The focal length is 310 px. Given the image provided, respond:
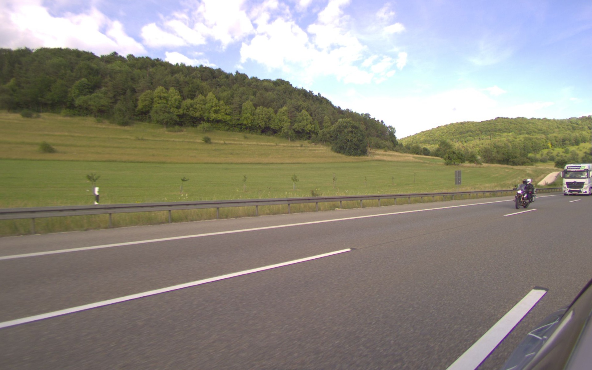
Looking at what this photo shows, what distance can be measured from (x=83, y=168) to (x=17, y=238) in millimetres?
58584

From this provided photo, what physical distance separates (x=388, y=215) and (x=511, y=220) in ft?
15.2

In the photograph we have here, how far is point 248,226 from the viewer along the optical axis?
400 inches

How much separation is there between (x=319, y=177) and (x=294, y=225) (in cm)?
6535

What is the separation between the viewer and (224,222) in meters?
11.0

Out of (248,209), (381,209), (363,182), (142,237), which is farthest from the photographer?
(363,182)

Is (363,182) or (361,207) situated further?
(363,182)

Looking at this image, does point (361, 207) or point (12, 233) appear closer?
point (12, 233)

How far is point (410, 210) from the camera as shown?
16.3m

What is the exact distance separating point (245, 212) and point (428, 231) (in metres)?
8.47

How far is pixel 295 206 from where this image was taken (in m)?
16.9

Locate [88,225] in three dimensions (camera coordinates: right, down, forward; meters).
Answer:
(-7.04, 1.45, 10.60)

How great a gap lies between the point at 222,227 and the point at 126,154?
263ft

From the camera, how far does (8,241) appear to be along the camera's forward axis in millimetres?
7576

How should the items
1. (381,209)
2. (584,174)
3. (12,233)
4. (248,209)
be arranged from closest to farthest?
(12,233) < (248,209) < (381,209) < (584,174)

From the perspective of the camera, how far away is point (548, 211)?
611 inches

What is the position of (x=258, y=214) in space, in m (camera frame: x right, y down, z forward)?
(-1.58, 1.48, 14.45)

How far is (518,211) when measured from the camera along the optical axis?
1533 centimetres

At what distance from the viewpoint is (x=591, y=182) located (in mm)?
37007

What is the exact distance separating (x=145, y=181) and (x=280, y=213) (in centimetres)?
4121

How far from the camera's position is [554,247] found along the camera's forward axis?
704 centimetres

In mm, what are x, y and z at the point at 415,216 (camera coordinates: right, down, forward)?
(5336, 1455, 13187)

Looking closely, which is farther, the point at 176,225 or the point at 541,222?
the point at 541,222
